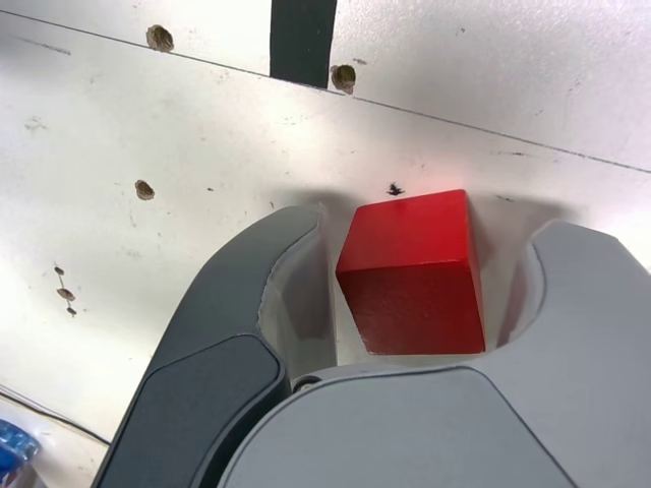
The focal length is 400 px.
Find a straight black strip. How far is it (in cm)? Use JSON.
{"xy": [301, 22], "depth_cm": 12.0}
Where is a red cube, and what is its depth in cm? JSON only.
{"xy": [408, 269], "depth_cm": 11.5}
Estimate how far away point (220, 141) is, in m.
0.152
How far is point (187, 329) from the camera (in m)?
0.079
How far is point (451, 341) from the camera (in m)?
0.124
